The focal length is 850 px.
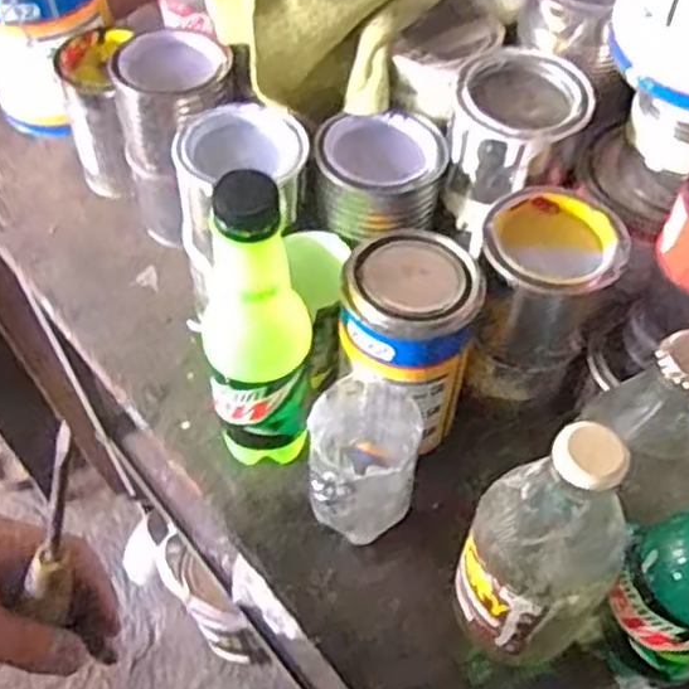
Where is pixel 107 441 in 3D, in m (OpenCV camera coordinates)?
(-0.334, 0.137, 1.199)

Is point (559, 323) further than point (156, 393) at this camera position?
No

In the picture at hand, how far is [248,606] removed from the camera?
0.897 meters

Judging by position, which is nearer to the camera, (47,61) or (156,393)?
(156,393)

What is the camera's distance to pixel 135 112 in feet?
1.751

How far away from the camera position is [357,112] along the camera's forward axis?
50.6 cm

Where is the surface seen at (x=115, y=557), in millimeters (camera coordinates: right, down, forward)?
(-400, 372, 1485)

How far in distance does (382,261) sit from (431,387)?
0.236ft

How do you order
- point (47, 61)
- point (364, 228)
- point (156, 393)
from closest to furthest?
1. point (364, 228)
2. point (156, 393)
3. point (47, 61)

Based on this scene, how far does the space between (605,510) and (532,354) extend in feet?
0.446

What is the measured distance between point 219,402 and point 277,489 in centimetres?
6.9

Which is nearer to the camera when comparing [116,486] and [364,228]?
[364,228]

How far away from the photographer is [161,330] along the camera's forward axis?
22.80 inches

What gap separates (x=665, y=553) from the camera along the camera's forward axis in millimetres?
368

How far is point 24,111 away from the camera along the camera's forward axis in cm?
68.2

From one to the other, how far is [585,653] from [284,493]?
0.186 meters

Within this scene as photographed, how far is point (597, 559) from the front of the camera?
0.357 metres

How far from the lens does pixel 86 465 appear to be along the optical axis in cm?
150.9

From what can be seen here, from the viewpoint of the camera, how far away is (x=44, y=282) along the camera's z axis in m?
0.594

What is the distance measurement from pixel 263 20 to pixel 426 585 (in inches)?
12.80

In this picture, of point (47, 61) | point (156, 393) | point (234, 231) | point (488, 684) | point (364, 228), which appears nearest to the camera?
point (234, 231)

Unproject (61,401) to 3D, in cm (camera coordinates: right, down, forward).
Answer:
(-40.8, 8.2, 122.2)

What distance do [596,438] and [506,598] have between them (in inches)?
3.81
